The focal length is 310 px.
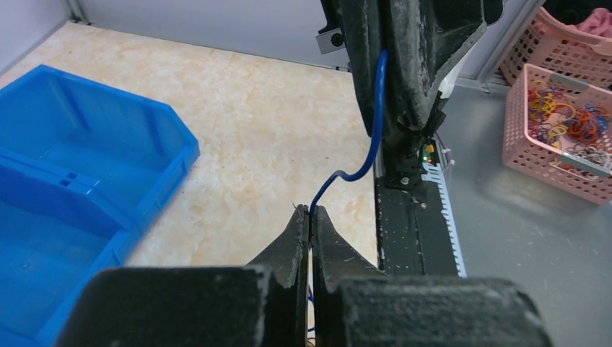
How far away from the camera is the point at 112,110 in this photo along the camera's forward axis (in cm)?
46.0

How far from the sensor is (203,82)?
0.65 meters

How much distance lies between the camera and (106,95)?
439 mm

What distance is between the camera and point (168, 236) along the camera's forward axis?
1.421ft

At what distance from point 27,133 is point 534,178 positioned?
34.08 inches

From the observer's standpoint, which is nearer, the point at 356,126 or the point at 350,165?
the point at 350,165

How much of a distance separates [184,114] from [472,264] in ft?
1.82

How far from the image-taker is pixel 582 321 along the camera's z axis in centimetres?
44.4

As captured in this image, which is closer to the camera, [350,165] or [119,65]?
[350,165]

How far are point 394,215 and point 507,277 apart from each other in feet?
0.63

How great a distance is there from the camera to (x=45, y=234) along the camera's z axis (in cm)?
40.6

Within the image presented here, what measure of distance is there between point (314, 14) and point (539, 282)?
0.68 m

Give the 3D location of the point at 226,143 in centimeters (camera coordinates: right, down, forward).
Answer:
(-15.1, -5.3, 55.3)

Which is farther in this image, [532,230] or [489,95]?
[489,95]

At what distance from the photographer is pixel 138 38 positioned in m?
0.71

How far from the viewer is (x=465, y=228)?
51.4 cm

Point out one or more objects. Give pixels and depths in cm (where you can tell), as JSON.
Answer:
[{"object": "blue bin", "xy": [79, 181], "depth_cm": 34.0}, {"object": "smooth blue wire", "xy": [375, 123]}]

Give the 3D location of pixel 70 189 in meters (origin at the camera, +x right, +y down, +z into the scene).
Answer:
(-0.260, 0.017, 0.333)
